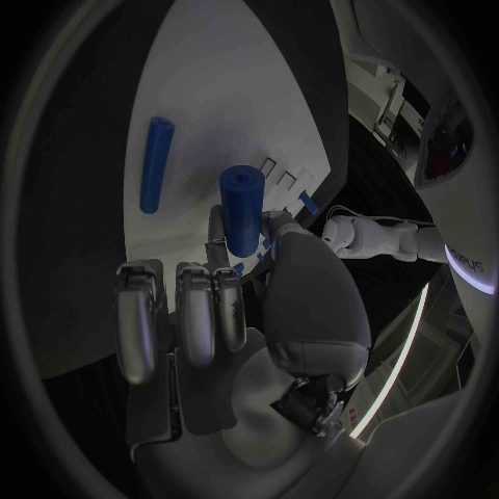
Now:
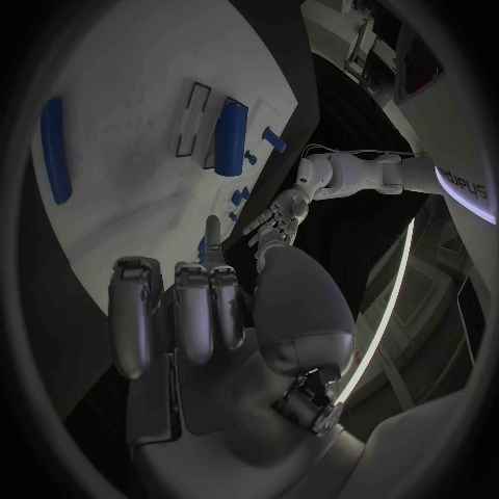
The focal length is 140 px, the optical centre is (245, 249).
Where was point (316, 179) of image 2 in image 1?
[339, 239]
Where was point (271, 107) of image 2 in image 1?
[310, 174]
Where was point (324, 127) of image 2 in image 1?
[350, 186]
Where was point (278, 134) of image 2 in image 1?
[310, 195]
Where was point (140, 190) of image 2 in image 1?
[203, 222]
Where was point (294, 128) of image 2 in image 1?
[324, 189]
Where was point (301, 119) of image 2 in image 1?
[331, 182]
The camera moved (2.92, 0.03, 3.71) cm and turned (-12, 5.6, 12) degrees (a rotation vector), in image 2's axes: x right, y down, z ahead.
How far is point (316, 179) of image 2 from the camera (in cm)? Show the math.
Match in image 1: (339, 239)
Lens distortion: too large to triangulate
Estimated depth ≈ 34.9 cm
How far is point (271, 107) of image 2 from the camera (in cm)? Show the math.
Match in image 1: (310, 174)
Lens distortion: too large to triangulate
Estimated depth ≈ 18.6 cm
